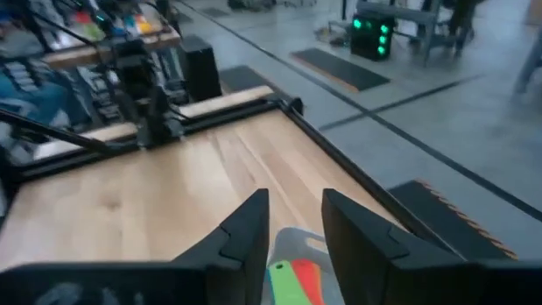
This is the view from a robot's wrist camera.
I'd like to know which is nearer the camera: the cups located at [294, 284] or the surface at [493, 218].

The cups located at [294, 284]

